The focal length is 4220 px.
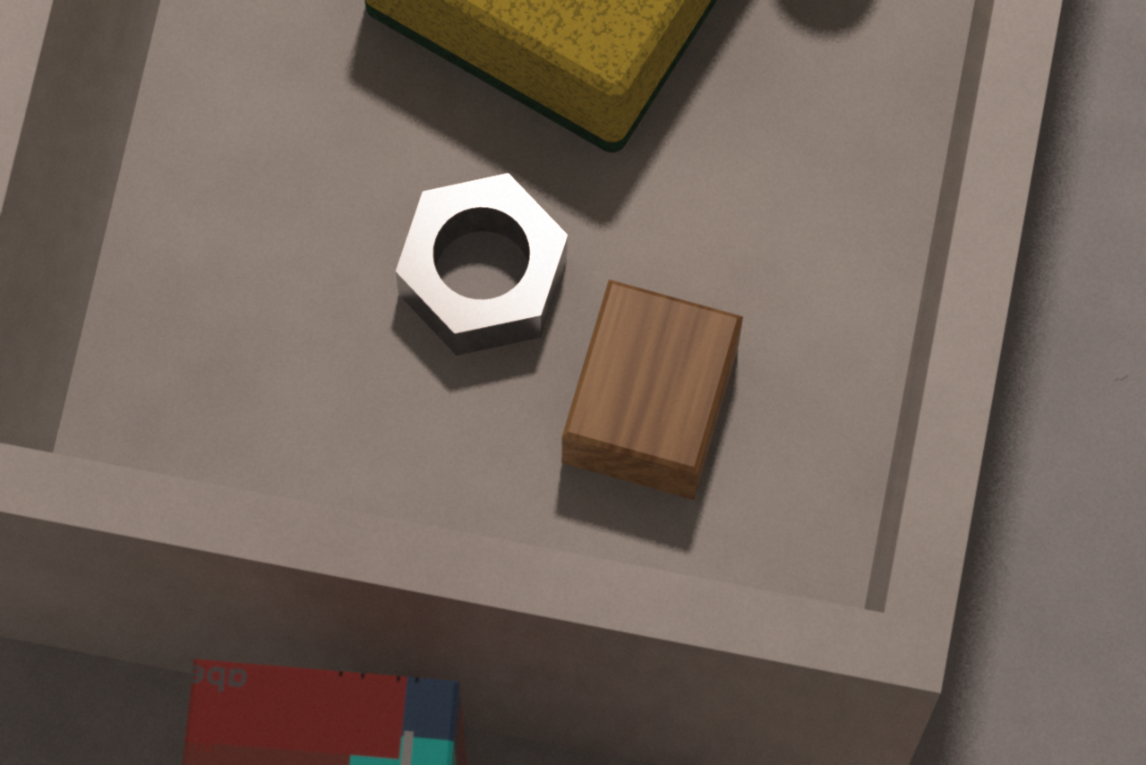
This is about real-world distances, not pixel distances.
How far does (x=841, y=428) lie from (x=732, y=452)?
24mm

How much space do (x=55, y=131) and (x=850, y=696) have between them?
0.630 ft

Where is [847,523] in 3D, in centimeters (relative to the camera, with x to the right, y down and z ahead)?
(5.8, 3.0, 89.3)

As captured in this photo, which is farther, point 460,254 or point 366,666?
point 460,254

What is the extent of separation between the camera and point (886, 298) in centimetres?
90.6

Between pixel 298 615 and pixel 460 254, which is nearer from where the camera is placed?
pixel 298 615

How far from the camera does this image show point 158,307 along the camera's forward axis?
90.5 centimetres

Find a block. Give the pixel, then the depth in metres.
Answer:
[651, 389], 0.876 metres

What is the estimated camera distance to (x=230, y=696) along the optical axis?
2.285ft

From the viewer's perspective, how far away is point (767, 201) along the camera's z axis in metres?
0.91

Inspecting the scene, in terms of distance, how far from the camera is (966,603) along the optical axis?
891 millimetres

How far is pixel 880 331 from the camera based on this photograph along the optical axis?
2.966 feet

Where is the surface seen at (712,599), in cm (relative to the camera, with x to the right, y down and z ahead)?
(2.5, 3.9, 76.8)

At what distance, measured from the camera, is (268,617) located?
0.82 metres

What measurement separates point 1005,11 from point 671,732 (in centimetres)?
16.0

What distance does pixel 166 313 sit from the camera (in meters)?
0.90

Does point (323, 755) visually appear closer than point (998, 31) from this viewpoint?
Yes

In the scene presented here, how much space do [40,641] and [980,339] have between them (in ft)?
0.73
